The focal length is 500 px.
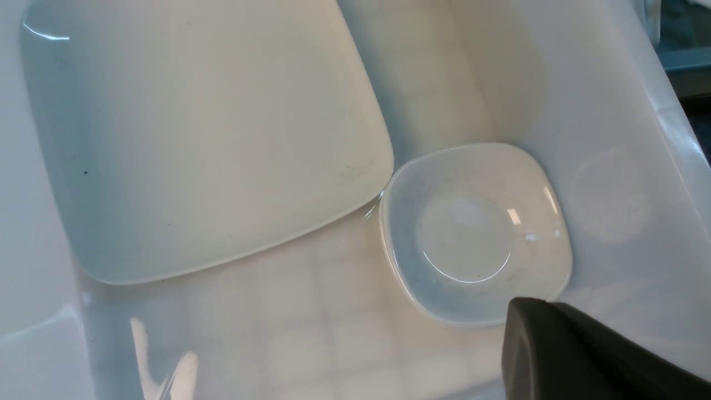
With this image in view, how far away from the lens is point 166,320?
1.160ft

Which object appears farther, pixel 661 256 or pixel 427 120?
pixel 427 120

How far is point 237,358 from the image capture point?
1.154 ft

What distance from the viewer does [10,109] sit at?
37.4 cm

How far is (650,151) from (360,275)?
201mm

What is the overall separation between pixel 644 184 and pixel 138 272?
1.079 ft

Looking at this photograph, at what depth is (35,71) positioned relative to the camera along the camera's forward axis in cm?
38.0

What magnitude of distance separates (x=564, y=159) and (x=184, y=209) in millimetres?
270

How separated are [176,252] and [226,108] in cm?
11.7

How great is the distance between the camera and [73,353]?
0.344 meters

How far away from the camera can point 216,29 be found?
403 mm

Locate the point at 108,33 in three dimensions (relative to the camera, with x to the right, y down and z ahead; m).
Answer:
(-0.195, -0.135, 0.394)

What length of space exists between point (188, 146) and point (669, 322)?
13.26 inches

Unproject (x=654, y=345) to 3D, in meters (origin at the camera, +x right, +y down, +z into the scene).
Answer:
(0.175, 0.082, 0.297)

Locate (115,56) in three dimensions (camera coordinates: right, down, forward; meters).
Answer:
(-0.188, -0.116, 0.391)

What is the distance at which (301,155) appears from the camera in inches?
15.20

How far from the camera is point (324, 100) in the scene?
398 mm

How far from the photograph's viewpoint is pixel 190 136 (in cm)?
38.2

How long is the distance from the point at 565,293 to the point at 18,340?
15.25 inches

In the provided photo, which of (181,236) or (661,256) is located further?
(181,236)
